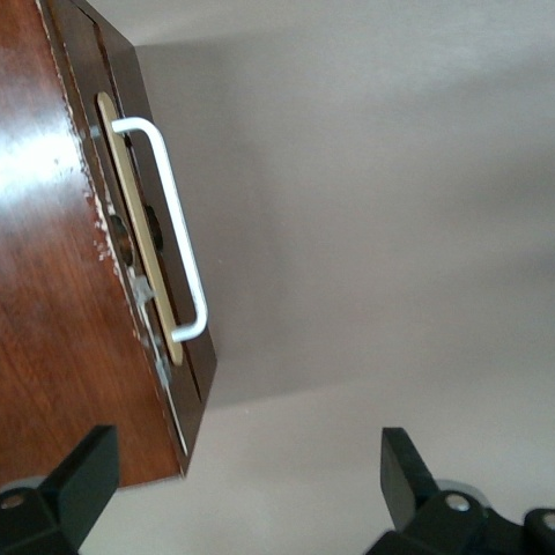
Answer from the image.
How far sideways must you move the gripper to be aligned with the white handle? 5.5 cm to the left.
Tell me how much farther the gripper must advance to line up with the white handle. Approx. 18.3 cm.
